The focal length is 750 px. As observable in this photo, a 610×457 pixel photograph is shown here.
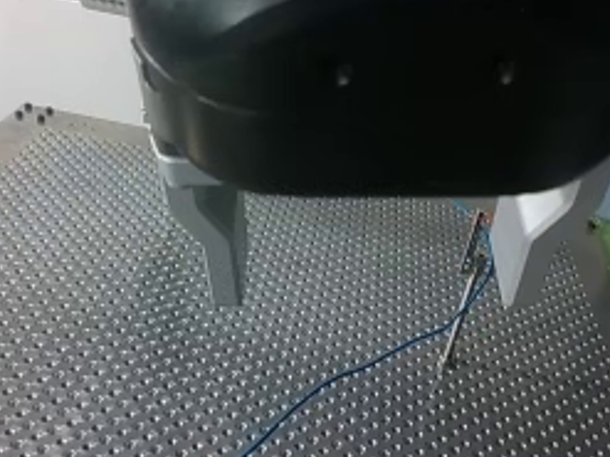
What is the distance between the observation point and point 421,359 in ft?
2.374

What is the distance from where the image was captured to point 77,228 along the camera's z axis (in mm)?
829

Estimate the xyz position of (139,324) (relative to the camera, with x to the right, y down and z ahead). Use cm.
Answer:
(-15.5, 9.1, 70.3)

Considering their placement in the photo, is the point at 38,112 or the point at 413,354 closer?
the point at 413,354

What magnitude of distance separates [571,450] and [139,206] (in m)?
0.540

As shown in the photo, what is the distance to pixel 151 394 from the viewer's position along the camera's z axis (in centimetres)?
62.7

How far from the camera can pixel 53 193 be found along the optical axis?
88.3 cm

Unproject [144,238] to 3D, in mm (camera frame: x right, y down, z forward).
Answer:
(-178, 11, 833)

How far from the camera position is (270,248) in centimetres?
85.3

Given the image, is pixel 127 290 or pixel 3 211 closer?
pixel 127 290

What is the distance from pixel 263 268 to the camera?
2.682 feet

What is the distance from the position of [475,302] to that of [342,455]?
29.2 cm

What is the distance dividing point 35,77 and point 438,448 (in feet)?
4.100

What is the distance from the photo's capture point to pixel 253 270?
31.89 inches

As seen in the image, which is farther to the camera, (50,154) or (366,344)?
(50,154)

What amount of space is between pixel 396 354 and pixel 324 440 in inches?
5.61

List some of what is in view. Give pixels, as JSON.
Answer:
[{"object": "cable", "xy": [327, 381]}, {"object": "clip post", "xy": [465, 297]}]

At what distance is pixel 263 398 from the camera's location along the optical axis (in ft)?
2.110
